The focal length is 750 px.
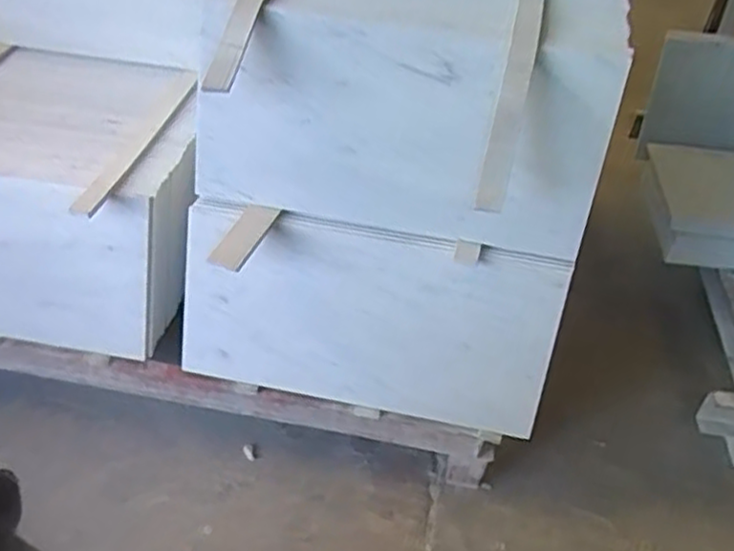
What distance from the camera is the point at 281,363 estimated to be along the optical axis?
126.0 cm

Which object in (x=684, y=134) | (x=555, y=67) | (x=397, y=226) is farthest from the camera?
(x=684, y=134)

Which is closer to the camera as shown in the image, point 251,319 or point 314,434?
point 251,319

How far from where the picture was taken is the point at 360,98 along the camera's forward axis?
107.1cm

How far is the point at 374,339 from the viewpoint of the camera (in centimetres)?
122.0

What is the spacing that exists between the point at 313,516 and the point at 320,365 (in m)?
0.271

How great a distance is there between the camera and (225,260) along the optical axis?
41.43 inches

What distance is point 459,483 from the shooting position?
4.430ft

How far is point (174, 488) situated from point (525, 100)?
875 mm

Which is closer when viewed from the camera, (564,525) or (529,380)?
(529,380)

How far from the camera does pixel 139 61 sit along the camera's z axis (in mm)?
1392

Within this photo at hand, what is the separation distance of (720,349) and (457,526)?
0.617 m

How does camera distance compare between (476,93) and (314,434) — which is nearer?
(476,93)

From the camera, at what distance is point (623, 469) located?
1.393 meters

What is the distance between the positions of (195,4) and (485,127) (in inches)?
24.44

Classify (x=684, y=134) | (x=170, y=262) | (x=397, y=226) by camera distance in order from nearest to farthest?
(x=397, y=226)
(x=170, y=262)
(x=684, y=134)

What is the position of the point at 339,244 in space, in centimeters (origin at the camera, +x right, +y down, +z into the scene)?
(-4.3, -4.8, 115.8)

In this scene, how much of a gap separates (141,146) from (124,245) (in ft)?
0.569

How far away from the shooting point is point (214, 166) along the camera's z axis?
113.7cm

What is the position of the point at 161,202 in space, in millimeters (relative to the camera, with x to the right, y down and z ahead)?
(-346, -123, 1244)

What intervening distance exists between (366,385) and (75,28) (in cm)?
91.6

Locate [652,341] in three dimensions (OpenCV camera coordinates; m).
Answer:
(0.546, 0.125, 1.454)

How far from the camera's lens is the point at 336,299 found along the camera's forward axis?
47.36 inches
